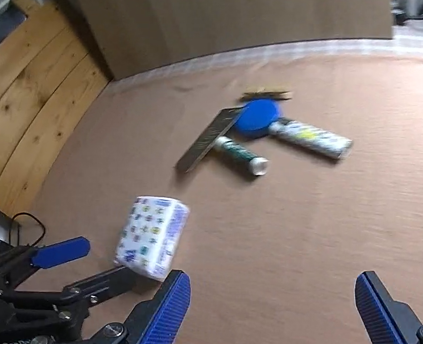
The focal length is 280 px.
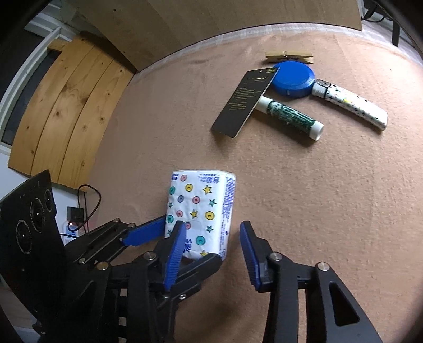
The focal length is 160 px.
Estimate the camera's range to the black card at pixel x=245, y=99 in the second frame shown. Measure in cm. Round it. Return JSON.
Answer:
{"value_cm": 14}
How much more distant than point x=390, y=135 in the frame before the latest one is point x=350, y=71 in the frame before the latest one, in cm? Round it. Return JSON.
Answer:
{"value_cm": 7}
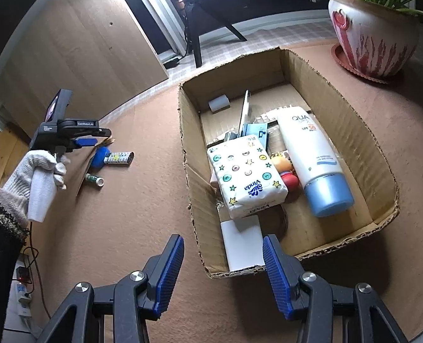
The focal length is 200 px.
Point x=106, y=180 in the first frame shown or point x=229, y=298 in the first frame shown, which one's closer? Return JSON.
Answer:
{"value": "point x=229, y=298 in the first frame shown"}
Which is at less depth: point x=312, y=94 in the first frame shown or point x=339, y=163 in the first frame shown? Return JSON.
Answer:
{"value": "point x=339, y=163 in the first frame shown"}
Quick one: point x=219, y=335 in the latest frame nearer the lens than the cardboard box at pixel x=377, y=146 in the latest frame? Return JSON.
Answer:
{"value": false}
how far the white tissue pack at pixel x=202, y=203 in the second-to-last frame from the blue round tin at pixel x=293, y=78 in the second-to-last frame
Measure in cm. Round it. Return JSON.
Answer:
{"value_cm": 15}
